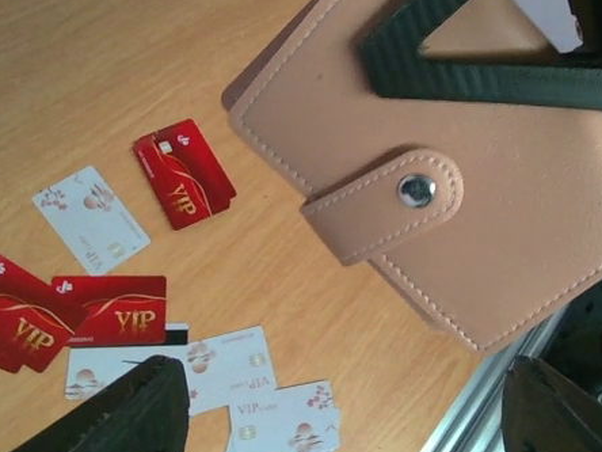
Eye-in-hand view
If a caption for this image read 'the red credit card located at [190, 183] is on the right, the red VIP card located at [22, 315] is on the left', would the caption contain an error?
No.

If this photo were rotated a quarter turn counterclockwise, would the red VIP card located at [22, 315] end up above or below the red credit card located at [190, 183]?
Below.

